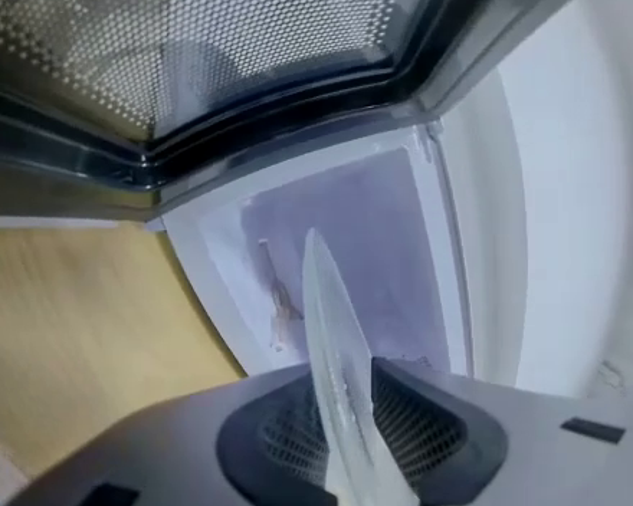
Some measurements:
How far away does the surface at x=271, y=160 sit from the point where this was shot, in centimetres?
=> I'd say 13.6 centimetres.
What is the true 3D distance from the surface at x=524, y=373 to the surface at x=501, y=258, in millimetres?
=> About 664 millimetres.
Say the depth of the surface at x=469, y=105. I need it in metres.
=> Depth: 0.544 metres.
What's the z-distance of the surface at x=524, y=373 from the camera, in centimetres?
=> That's 68.8 centimetres.
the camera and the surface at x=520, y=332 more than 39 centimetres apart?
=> Yes.
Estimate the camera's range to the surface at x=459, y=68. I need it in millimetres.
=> It's roughly 72 millimetres from the lens.
